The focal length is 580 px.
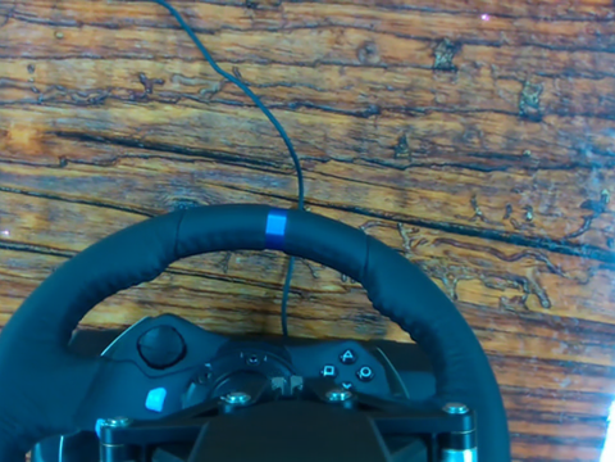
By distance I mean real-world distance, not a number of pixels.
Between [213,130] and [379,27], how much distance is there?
0.503 ft

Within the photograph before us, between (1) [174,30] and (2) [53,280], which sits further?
(1) [174,30]

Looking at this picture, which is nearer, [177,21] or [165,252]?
[165,252]

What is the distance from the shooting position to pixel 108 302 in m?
0.470

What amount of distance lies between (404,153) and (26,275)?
0.321m

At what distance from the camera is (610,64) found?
47.3 centimetres

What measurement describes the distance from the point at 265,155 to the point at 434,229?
0.496 ft

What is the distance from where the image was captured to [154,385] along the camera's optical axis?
12.58 inches

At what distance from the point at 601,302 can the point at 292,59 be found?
1.069ft

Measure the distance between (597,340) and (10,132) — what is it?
1.673 ft

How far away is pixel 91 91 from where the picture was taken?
451mm

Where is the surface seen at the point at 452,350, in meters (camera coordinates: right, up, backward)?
(0.084, -0.069, -0.336)

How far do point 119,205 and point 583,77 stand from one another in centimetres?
38.5

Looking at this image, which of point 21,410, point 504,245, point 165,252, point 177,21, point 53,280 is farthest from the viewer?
point 504,245

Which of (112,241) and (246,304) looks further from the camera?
(246,304)

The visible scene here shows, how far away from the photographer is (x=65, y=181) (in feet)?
1.500

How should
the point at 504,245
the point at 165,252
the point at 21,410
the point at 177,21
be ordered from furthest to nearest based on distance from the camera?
the point at 504,245 → the point at 177,21 → the point at 165,252 → the point at 21,410

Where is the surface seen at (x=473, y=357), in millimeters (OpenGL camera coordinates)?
(94, -72, -332)

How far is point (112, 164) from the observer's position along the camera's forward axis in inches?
18.05

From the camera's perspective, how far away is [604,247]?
0.490m

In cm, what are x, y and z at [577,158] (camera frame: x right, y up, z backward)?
(21.9, 5.9, -48.0)

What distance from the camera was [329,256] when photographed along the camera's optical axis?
14.99 inches

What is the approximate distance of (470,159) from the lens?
1.558 feet
